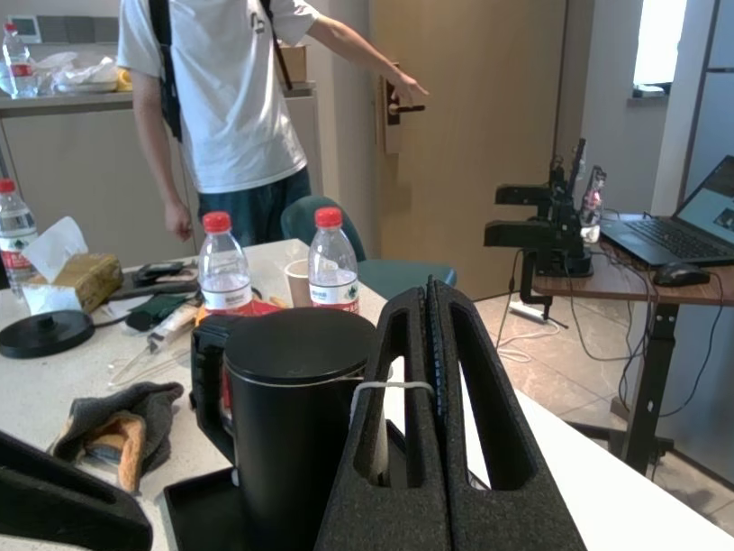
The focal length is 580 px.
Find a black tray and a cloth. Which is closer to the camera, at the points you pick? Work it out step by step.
Black tray: at (198, 532), depth ≈ 52.0 cm
Cloth: at (117, 432), depth ≈ 63.2 cm
Compare the depths: 52.0 < 63.2
Closer to the camera: black tray
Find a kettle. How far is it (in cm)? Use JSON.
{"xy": [293, 432], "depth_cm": 41.3}
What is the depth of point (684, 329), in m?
1.584
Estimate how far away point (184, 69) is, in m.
1.520
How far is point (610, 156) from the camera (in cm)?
310.5
